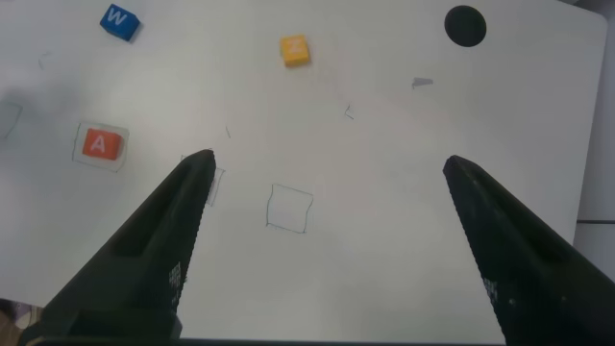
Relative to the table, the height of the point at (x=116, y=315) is 11.6 inches.
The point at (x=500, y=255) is 11.3 inches above the table.
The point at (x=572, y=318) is 12.1 inches above the table.
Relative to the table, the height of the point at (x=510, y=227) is 11.4 inches.
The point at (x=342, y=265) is 0.0 inches above the table.
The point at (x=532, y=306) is 11.7 inches above the table.
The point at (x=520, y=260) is 11.6 inches above the table.
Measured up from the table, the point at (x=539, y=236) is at 11.6 inches.
